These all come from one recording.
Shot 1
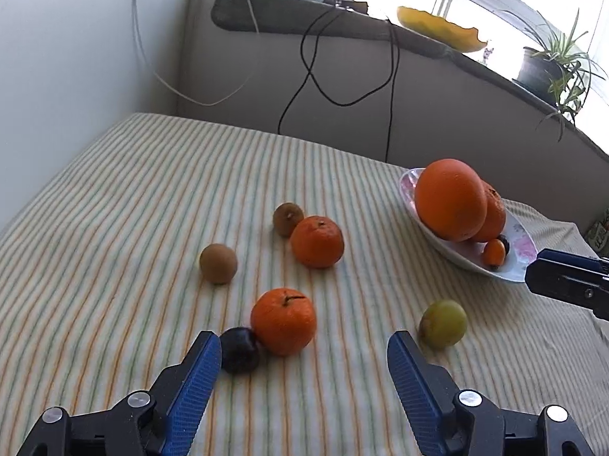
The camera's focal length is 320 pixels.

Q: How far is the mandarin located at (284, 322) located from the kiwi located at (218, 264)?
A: 6.1 centimeters
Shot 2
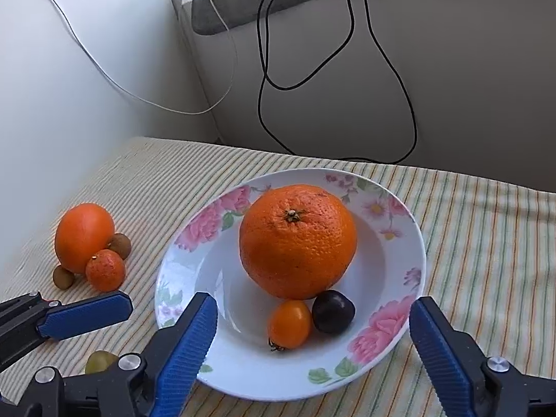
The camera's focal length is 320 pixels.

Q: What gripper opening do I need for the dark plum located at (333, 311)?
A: 2.4 centimeters
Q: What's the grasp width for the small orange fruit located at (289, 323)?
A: 2.6 centimeters
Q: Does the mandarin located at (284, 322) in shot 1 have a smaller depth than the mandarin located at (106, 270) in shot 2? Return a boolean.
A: True
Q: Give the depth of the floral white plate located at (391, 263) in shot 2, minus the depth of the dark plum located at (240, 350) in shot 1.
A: 3.5 centimeters
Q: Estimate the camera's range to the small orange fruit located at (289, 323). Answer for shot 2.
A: 16.9 centimeters
